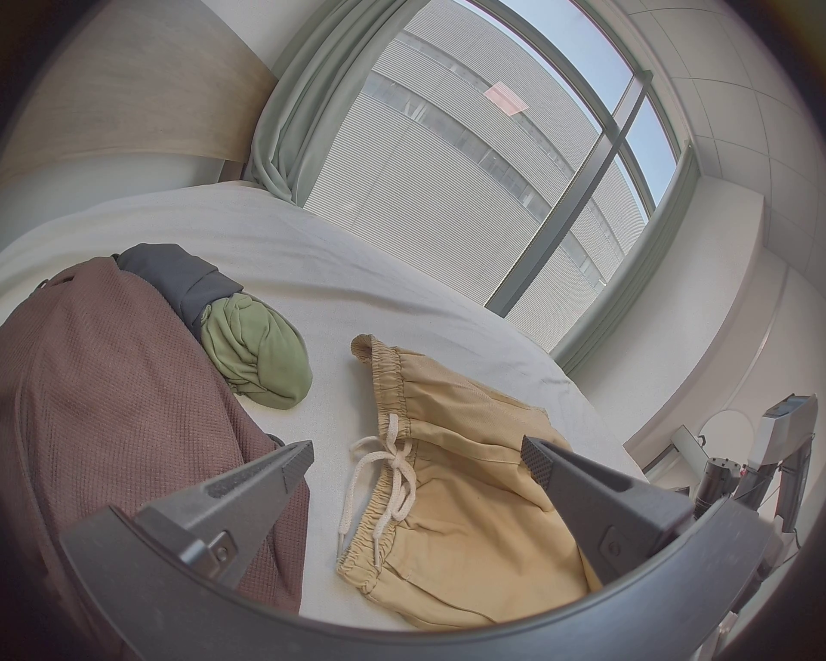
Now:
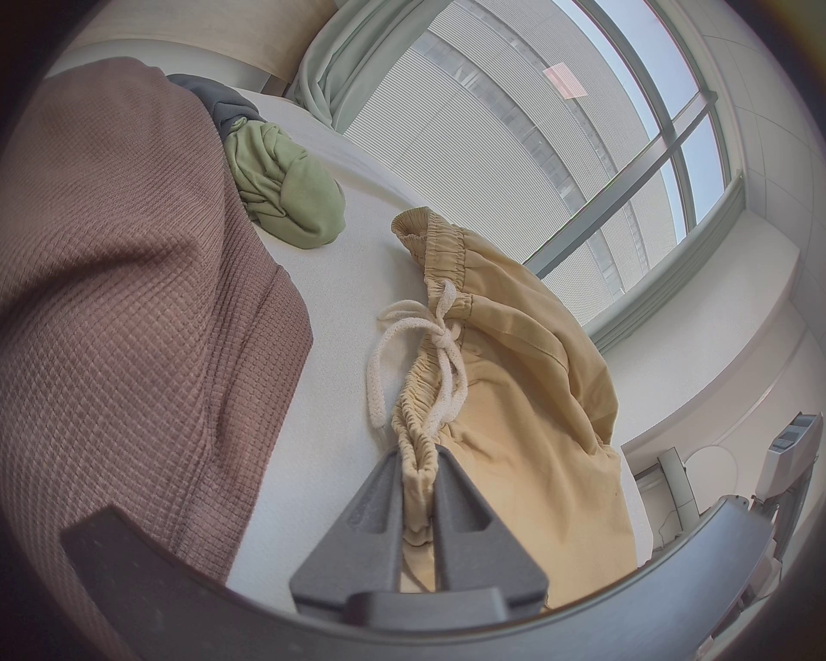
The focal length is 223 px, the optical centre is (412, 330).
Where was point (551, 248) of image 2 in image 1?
[525, 261]
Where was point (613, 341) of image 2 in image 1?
[607, 331]
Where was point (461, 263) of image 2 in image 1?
[401, 395]
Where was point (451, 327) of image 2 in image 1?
[402, 447]
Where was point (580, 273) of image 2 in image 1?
[560, 276]
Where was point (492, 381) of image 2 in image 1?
[441, 479]
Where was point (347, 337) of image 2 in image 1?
[331, 476]
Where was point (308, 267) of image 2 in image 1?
[293, 427]
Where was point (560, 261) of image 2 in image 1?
[536, 271]
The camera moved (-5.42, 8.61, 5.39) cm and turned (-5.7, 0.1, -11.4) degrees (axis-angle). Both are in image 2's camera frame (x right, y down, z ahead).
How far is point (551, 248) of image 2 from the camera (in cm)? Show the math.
Same point in image 1: (525, 261)
Lens distortion: too large to triangulate
Estimated depth ≈ 119.6 cm
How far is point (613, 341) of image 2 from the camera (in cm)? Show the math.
Same point in image 1: (607, 331)
Lens distortion: too large to triangulate
Estimated depth ≈ 146.8 cm
